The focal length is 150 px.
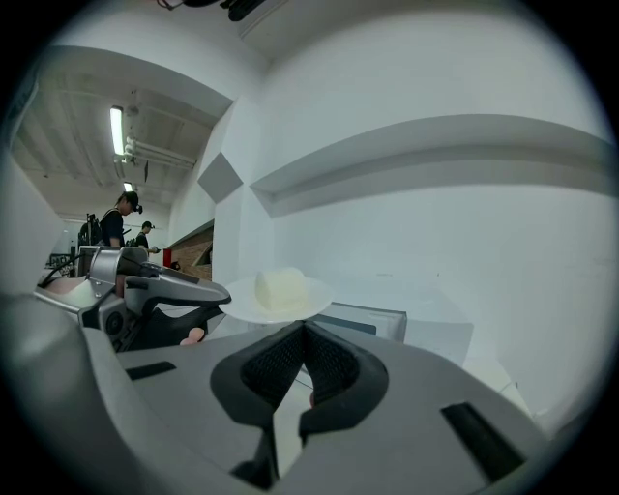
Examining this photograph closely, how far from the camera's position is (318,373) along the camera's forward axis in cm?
8.3

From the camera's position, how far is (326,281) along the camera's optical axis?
1.953 ft

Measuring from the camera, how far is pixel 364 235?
0.516m

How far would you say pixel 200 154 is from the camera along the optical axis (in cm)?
196.1

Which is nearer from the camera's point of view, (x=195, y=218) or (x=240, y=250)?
(x=240, y=250)

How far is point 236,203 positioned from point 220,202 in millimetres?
276

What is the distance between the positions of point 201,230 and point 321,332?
1955mm

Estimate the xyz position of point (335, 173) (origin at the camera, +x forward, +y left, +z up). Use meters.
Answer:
(0.595, -0.115, 0.329)

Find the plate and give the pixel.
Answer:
(309, 300)

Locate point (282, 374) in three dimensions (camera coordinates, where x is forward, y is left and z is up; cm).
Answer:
(7.6, 1.7, -8.1)

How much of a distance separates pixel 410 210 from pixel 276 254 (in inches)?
25.51

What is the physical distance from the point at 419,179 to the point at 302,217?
506 millimetres

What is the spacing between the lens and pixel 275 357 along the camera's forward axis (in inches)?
2.81

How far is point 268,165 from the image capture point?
622 mm

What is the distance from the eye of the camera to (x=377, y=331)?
8.27 inches

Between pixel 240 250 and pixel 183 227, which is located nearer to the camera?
pixel 240 250

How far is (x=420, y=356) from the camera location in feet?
0.171
